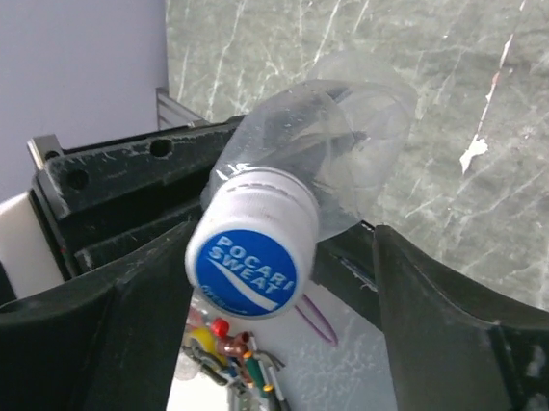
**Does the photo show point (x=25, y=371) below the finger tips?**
yes

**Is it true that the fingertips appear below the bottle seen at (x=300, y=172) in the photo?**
yes

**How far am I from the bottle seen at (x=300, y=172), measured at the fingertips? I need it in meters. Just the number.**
0.032

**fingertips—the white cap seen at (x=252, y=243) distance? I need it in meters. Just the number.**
0.055

